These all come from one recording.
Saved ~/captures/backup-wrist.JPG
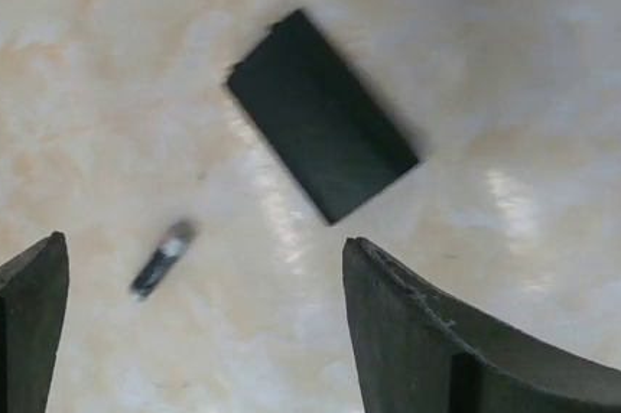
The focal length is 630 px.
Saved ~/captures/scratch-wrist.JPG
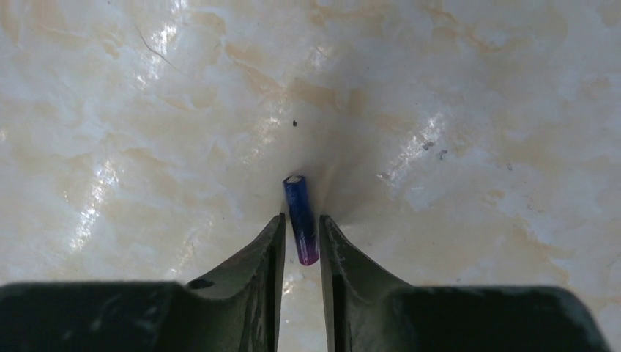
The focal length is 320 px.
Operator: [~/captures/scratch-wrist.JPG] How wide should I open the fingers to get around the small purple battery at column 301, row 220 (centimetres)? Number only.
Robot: 1.1
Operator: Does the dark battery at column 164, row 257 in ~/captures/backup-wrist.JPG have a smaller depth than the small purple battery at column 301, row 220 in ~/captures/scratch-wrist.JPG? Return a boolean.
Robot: false
